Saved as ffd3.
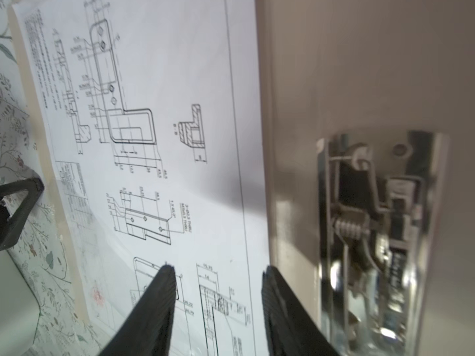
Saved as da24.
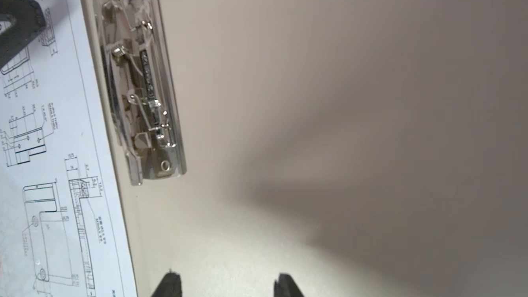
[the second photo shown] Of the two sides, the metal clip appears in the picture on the left.
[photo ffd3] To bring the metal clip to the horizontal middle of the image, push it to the left.
